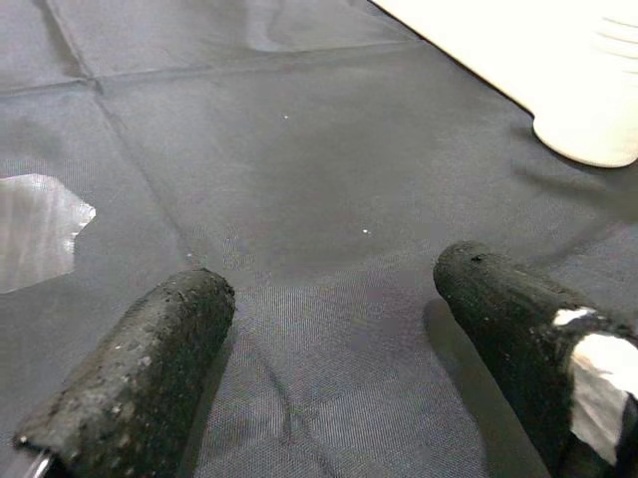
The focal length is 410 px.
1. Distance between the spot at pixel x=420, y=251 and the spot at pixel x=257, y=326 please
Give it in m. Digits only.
0.061
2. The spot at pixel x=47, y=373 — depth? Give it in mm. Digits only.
100
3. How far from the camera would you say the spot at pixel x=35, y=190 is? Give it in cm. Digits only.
14.2
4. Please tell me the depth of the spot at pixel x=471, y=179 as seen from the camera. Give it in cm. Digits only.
17.0
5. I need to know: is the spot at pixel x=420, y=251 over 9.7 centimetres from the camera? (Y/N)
Y
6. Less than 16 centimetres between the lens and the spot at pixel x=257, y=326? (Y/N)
Y
